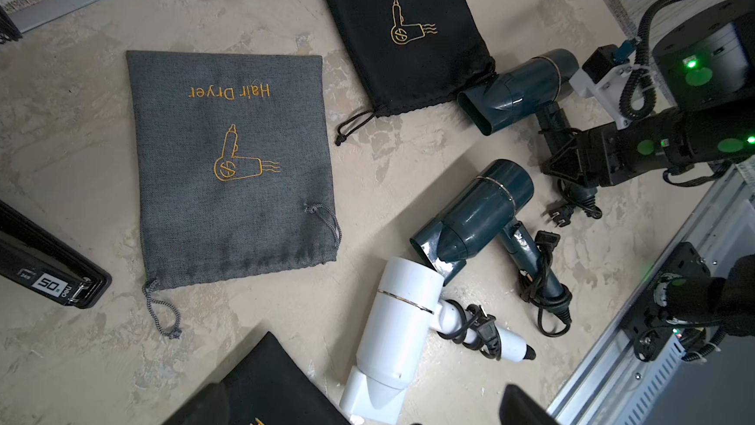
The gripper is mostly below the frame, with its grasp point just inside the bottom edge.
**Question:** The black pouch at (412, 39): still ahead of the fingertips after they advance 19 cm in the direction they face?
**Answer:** yes

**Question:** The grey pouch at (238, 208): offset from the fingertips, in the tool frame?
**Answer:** left by 14.2 cm, down by 3.6 cm and forward by 24.3 cm

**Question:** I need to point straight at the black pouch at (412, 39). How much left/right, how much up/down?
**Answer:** right by 6.6 cm and up by 13.0 cm

